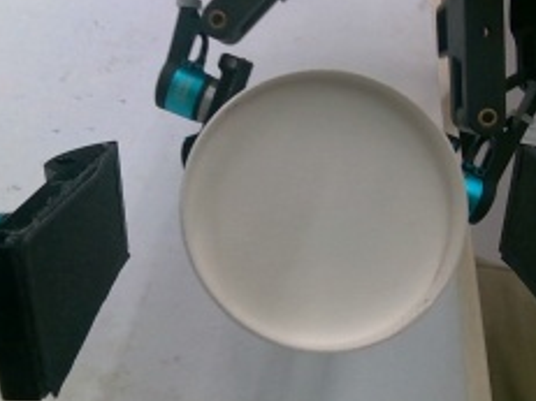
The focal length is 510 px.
Edge to edge, how wide is the paper cup? Roughly is fine.

2 in

Could you estimate how far the paper cup is from the camera? Roughly is fine.

4 in

